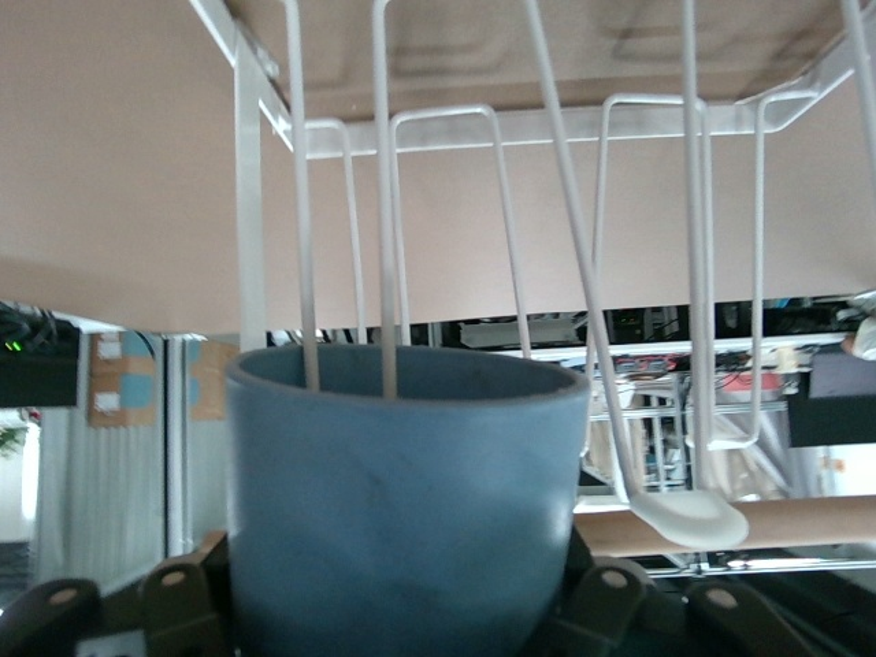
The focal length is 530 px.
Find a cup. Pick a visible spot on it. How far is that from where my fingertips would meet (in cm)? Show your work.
Where the fingertips would meet: pixel (409, 534), depth ≈ 16.4 cm
Cup: pixel (404, 507), depth ≈ 7.9 cm
Ahead = object depth - fingertip depth = 7.9 - 16.4 = -8.5 cm
Right of the fingertips ≈ 0.5 cm
Down from the fingertips ≈ -3.7 cm
Distance = √(ahead² + right² + down²) = √((-8.5)² + 0.5² + (-3.7)²) = 9.3 cm
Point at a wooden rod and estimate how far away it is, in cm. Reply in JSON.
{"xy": [780, 523], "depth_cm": 21.1}
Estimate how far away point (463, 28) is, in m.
0.186
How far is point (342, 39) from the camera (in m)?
0.186
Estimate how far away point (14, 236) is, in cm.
36.5
